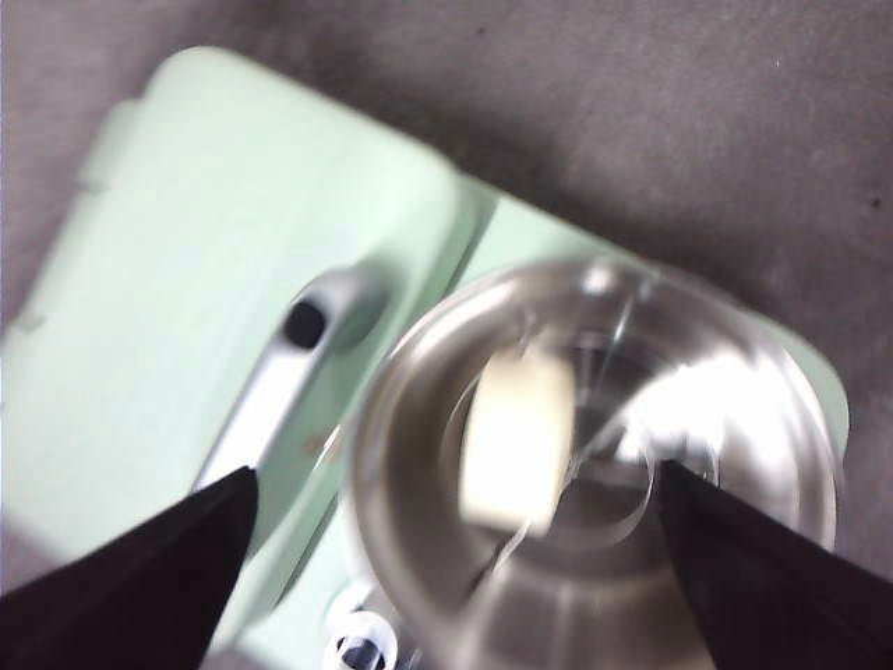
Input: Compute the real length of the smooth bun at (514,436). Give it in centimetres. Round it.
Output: About 7 cm.
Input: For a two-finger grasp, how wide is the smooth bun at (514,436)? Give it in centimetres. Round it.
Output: Close to 4 cm.
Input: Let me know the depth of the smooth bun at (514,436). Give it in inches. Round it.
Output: It's about 8 in away.
